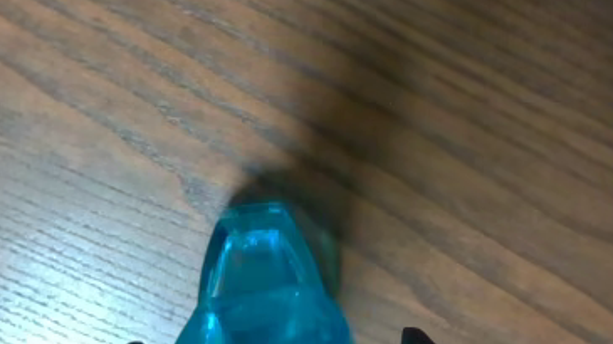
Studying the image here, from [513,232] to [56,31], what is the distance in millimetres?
174

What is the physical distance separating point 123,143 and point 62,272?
0.05m

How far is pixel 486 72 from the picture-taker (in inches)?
7.75

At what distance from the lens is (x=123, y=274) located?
18.6 cm

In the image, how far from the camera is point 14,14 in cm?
17.5

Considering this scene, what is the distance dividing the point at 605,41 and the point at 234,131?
13.5 centimetres

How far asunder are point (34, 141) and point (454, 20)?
150 millimetres

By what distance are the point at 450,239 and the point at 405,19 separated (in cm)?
7.9

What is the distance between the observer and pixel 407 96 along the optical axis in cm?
19.4

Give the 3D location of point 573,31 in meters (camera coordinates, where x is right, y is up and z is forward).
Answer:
(0.093, 0.049, 0.199)

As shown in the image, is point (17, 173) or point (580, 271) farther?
point (580, 271)

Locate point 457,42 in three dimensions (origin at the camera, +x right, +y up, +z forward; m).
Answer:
(0.052, 0.045, 0.195)

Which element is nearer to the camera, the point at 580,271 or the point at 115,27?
the point at 115,27

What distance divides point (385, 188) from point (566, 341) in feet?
0.30

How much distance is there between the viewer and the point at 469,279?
0.20 meters

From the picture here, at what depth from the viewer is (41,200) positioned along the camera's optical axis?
181 millimetres

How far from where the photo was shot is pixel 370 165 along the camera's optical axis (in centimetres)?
19.4

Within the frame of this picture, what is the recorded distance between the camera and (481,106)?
0.647ft

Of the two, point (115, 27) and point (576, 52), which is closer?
point (115, 27)

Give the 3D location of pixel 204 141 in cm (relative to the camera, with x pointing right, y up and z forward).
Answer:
(-3.5, 1.0, 18.6)

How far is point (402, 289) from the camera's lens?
0.652ft
